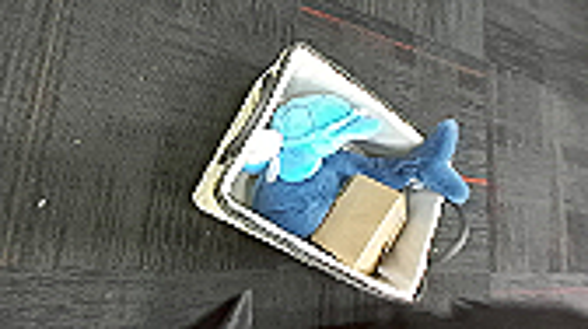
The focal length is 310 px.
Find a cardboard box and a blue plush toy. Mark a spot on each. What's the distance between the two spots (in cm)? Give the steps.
Cardboard box: at (362, 222), depth ≈ 48.8 cm
Blue plush toy: at (316, 162), depth ≈ 46.7 cm
Offset across the image ≈ 11.7 cm
Depth offset = 48.8 - 46.7 = 2.1 cm
Distance = sqrt(offset across the image^2 + depth offset^2) = sqrt(11.7^2 + 2.1^2) = 11.9 cm
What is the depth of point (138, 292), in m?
0.512
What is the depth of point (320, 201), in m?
0.498
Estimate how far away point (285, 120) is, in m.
0.506
